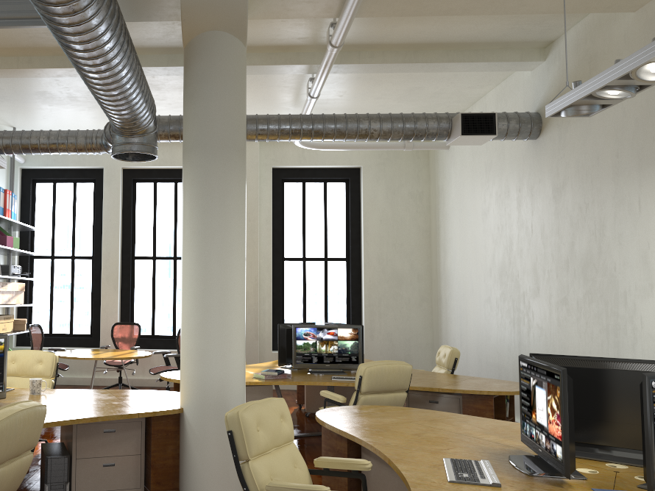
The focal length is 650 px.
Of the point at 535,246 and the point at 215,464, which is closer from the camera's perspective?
the point at 215,464

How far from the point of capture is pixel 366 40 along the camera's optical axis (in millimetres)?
7435

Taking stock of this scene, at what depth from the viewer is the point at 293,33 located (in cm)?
710

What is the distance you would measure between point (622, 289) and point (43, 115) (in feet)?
26.2

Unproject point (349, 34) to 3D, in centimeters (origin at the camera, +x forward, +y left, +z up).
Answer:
(725, -22, 227)

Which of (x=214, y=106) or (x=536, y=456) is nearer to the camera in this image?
(x=536, y=456)

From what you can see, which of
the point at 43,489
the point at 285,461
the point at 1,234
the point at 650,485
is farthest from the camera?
the point at 1,234

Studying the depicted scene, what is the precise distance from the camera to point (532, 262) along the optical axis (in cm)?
835

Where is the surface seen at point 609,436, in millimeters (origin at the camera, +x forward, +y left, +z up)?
(4035, -1506, -1056)

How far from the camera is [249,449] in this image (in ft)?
11.3

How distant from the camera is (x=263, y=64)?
24.9ft

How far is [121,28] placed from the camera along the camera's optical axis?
4506 millimetres

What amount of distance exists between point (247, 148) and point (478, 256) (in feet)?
13.9

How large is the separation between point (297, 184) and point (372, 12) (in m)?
13.9

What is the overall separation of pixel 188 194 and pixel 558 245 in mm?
4433

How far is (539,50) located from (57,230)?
1285 centimetres

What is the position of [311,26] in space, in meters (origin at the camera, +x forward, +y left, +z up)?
(6.96, 0.17, 2.29)

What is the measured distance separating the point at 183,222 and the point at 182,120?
110 inches

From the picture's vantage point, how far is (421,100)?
9.85 m

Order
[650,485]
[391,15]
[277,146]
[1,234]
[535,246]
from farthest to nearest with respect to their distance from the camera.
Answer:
[277,146]
[1,234]
[535,246]
[391,15]
[650,485]

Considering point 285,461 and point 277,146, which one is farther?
point 277,146

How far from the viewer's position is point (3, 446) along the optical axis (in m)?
3.01

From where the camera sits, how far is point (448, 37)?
24.8 ft
